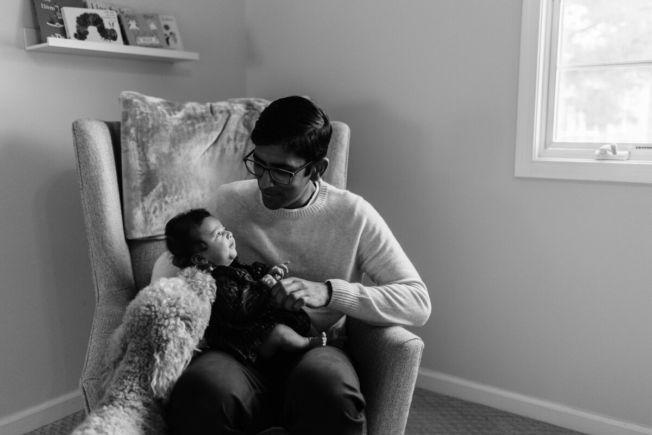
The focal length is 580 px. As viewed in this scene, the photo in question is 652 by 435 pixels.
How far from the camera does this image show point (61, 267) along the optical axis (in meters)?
2.04

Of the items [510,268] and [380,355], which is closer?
[380,355]

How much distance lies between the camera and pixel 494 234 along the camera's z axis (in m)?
2.07

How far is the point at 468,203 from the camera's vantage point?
2111 mm

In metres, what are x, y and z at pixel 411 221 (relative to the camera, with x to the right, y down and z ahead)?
(0.33, 0.01, 2.25)

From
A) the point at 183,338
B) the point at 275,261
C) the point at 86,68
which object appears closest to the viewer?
the point at 183,338

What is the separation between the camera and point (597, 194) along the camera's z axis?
1.87 meters

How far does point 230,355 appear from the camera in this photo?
1.33 meters

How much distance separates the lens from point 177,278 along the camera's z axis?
4.29 feet

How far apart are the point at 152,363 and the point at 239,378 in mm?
185

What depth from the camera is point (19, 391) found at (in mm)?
1972

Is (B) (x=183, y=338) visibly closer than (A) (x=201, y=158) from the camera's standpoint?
Yes

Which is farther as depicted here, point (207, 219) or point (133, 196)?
point (133, 196)

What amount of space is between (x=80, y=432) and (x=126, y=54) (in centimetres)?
138

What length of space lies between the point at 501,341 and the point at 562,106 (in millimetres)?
857

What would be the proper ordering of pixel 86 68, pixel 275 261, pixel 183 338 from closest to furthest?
pixel 183 338, pixel 275 261, pixel 86 68

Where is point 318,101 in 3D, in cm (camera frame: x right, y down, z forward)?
(-3, -48, 243)

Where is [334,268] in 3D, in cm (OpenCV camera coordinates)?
(2, 14, 157)

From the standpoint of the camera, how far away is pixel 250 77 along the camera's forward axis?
8.63 ft

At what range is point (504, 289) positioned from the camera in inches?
82.0

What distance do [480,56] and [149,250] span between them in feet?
4.15

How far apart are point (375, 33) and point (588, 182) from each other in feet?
3.10

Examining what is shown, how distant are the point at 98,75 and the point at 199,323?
1.22 meters
